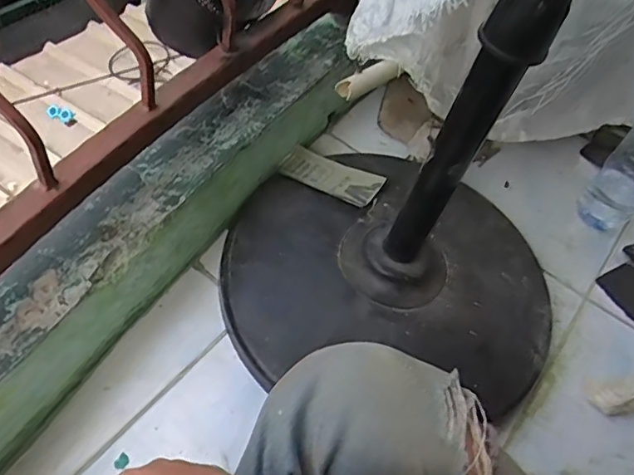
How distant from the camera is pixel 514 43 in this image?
1.210ft

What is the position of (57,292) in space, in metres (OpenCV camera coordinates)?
(-0.227, 0.048, 0.466)

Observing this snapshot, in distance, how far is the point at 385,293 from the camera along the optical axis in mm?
593

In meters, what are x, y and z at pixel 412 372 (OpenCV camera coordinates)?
(0.065, 0.092, 0.369)

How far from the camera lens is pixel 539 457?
0.568 metres

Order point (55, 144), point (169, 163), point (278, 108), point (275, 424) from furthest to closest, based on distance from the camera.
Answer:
point (55, 144), point (278, 108), point (169, 163), point (275, 424)

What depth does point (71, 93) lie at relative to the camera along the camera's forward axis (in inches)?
99.11

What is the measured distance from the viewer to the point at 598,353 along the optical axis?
0.660 meters

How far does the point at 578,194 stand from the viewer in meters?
0.814

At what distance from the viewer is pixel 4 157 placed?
2177mm

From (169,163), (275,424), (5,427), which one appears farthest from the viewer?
(169,163)

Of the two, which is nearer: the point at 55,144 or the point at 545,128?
the point at 545,128

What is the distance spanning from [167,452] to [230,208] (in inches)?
10.92

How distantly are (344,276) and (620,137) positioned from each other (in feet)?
2.036

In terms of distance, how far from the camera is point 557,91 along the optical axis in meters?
0.705

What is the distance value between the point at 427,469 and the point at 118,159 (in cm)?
37.2

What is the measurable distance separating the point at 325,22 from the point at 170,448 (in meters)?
0.591

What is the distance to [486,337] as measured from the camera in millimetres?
593

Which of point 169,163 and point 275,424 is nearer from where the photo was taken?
point 275,424

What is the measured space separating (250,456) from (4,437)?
244mm

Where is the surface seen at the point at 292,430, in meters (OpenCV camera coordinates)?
(-0.015, 0.120, 0.335)

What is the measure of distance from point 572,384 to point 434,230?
235mm

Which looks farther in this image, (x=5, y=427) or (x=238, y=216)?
(x=238, y=216)
